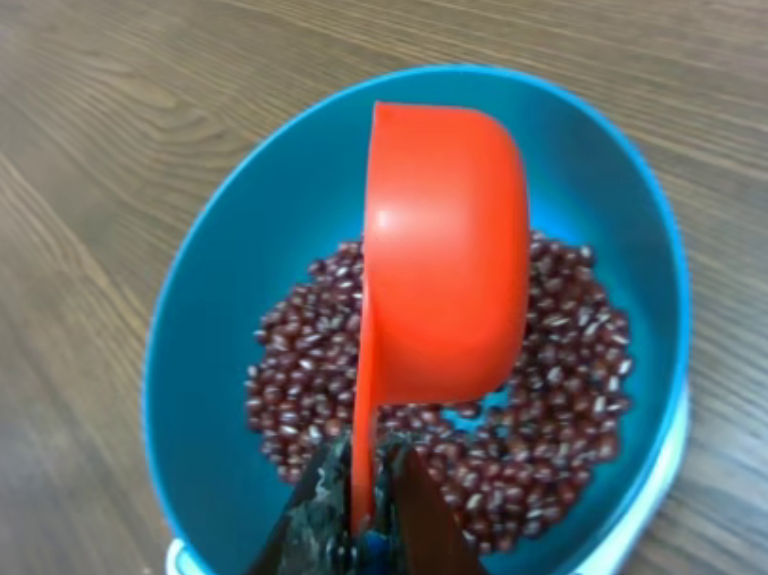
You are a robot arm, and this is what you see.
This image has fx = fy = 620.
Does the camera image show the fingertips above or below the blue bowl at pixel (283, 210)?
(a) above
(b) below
(b)
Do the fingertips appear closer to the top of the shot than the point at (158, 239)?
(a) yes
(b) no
(b)
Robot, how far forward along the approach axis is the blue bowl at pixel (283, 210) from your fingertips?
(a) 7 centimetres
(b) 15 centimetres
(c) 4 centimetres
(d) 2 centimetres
(b)
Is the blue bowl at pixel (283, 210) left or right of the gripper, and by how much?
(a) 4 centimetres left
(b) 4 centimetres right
(a)
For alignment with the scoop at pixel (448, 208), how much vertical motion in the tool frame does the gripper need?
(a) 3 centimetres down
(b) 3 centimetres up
(b)
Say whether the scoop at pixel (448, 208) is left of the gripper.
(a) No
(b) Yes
(a)
